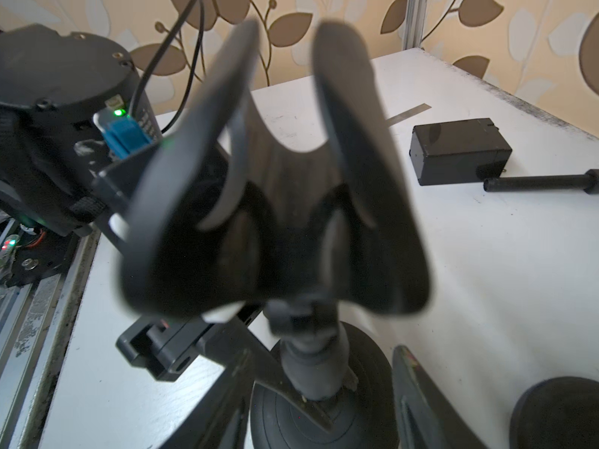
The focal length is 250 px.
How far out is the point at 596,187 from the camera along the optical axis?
262 millimetres

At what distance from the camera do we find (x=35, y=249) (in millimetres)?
337

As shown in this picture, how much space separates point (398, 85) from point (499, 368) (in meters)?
0.496

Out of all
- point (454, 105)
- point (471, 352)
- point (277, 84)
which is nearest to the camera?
point (471, 352)

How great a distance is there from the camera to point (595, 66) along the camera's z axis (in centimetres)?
32.1

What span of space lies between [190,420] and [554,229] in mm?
363

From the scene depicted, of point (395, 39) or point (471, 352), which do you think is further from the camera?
point (395, 39)

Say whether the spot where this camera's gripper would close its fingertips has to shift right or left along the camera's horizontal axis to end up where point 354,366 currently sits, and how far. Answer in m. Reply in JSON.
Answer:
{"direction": "right", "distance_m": 0.037}

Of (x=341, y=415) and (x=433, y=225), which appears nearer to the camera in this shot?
(x=341, y=415)

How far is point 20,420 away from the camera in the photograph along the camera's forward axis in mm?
231

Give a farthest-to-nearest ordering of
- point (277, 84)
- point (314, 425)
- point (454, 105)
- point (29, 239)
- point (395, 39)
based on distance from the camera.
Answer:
point (395, 39)
point (277, 84)
point (454, 105)
point (29, 239)
point (314, 425)

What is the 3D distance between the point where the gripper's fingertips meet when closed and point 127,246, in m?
0.077

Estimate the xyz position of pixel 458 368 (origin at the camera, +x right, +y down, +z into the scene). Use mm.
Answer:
(129, 109, 196)

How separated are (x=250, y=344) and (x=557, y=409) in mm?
203

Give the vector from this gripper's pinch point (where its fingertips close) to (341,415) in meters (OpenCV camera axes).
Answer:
(0.023, 0.079, 0.085)

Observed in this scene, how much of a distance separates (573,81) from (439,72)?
23.3cm

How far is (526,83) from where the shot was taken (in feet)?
1.349

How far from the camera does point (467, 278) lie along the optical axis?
0.239 meters

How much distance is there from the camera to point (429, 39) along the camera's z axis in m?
0.586

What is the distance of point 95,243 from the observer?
0.352 metres

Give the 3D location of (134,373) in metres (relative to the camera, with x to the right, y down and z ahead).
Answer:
(-0.146, 0.124, 0.239)

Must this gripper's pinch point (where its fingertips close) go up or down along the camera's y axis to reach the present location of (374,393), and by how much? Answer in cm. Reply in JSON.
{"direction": "down", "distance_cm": 7.0}

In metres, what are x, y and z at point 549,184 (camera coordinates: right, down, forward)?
(0.301, -0.045, 0.279)

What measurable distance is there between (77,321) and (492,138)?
1.670 feet

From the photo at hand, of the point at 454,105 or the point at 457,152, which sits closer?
the point at 457,152

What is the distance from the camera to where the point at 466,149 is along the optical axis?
0.288 meters

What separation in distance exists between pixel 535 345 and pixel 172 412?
30.2 cm
